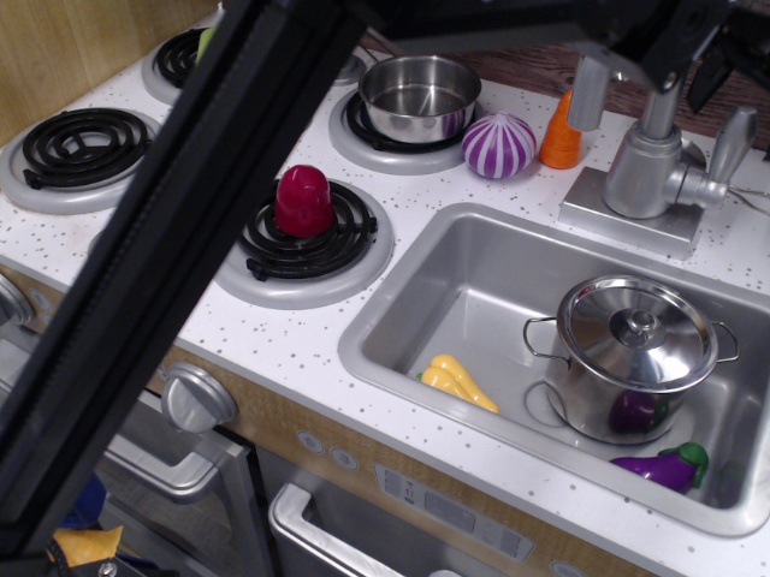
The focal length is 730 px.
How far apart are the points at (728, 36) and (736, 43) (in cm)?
0.6
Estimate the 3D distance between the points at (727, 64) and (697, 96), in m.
0.037
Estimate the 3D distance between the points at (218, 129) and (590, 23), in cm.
7.6
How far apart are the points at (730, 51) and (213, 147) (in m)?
0.382
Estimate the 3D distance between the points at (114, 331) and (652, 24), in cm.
13.5
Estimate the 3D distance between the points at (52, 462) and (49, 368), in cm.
2.4
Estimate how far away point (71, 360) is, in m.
0.169
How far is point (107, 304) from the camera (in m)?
0.164
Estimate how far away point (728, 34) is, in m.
0.430
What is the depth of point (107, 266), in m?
0.167
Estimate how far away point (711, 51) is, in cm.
43.4
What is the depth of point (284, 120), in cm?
16.1
